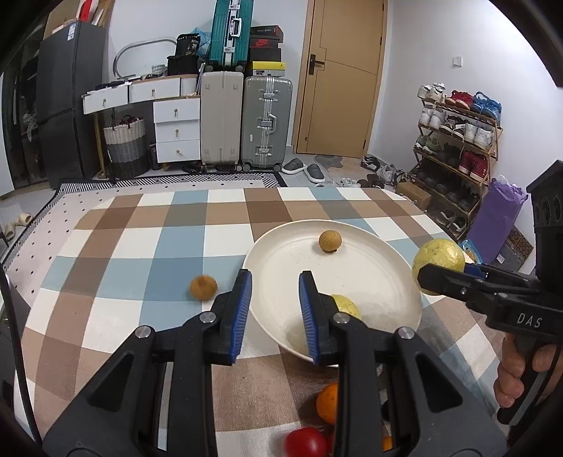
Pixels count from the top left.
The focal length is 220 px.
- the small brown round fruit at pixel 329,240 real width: 3 cm
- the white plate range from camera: 25 cm
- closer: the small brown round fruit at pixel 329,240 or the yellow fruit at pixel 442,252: the yellow fruit
